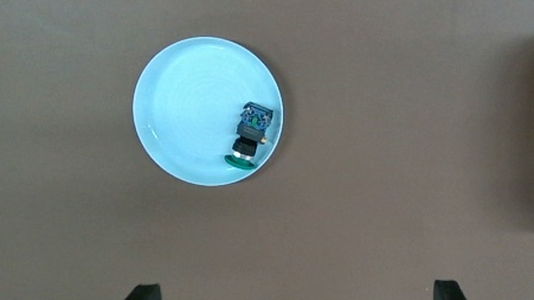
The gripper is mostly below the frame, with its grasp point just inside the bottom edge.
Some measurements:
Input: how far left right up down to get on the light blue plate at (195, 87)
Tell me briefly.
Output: Just 15.6cm left and 6.3cm up.
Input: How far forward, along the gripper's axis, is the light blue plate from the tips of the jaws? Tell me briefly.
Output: 41.2cm ahead.
